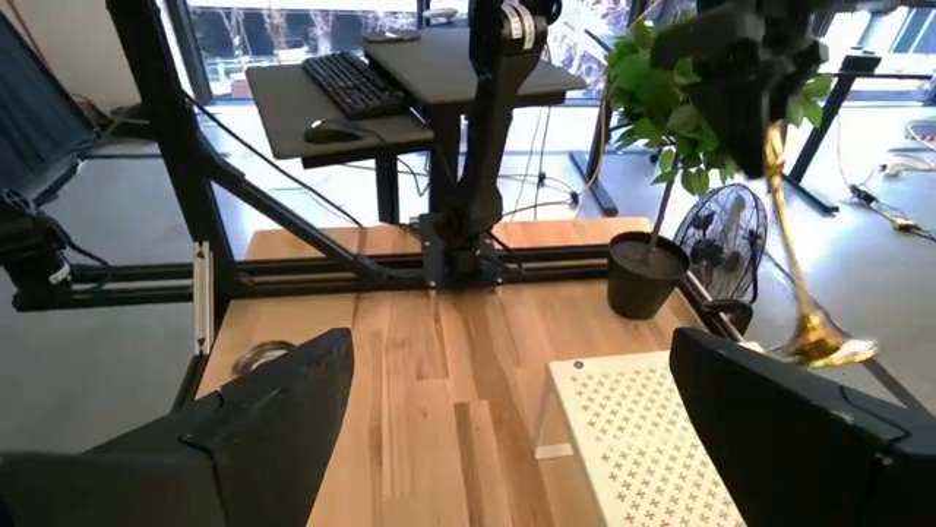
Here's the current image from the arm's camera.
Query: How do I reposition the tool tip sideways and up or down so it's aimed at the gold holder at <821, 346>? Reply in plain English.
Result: Needs 21.3cm to the right and 10.1cm down to point at the gold holder at <821, 346>.
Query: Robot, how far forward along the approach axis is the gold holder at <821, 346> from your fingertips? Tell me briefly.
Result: 17.2cm from the fingertips.
